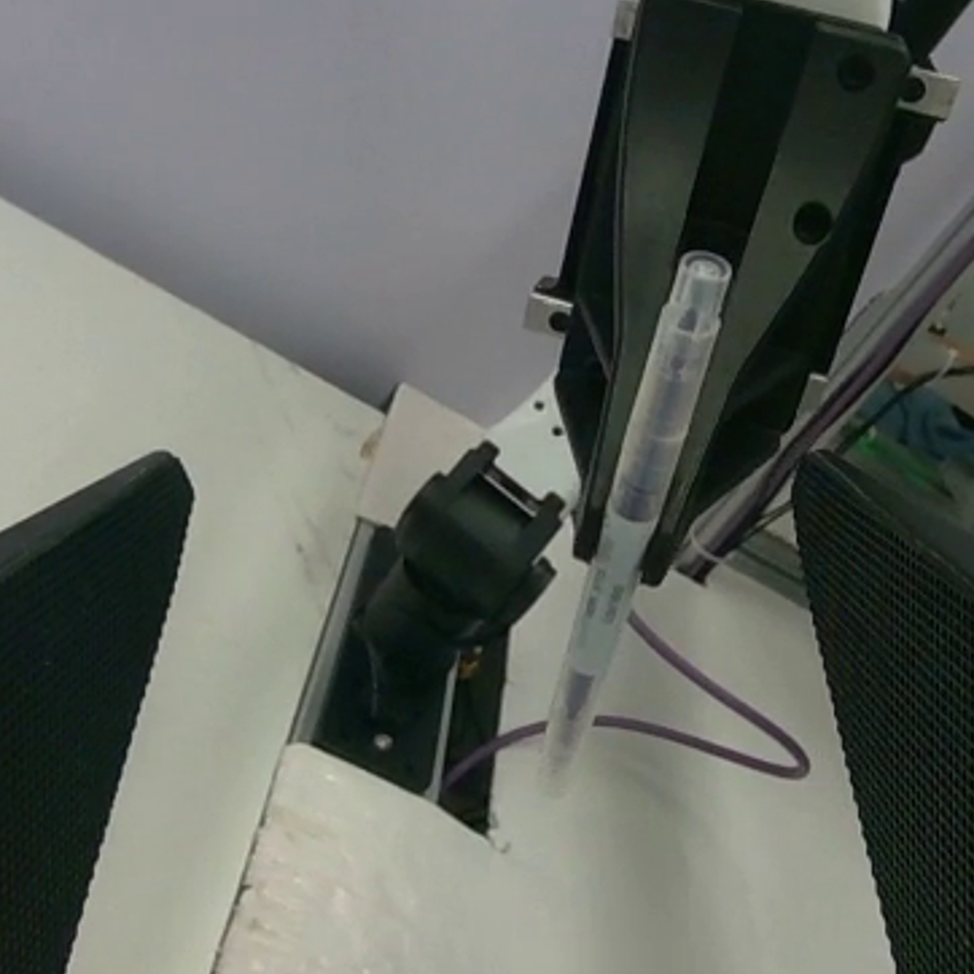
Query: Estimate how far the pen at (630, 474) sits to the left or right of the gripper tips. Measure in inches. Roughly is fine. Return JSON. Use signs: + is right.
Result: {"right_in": 1}
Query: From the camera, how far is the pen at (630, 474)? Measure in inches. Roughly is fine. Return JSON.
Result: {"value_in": 7}
